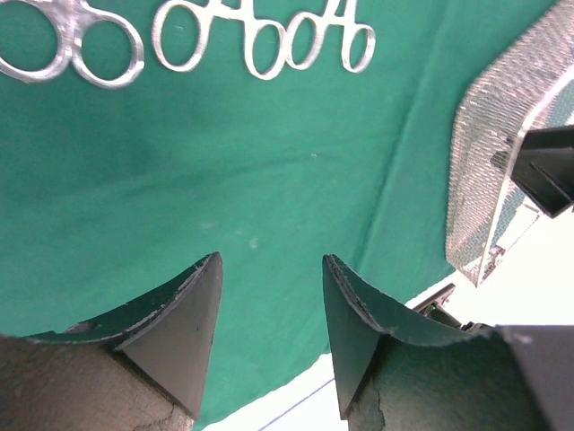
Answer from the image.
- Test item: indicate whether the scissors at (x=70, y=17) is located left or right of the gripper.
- Left.
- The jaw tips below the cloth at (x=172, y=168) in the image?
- Yes.
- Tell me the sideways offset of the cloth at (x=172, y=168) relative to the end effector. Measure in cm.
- Left: 5.4 cm.
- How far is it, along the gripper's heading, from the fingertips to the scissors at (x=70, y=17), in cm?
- 5.4 cm.
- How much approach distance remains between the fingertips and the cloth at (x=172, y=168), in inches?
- 2.1 in.
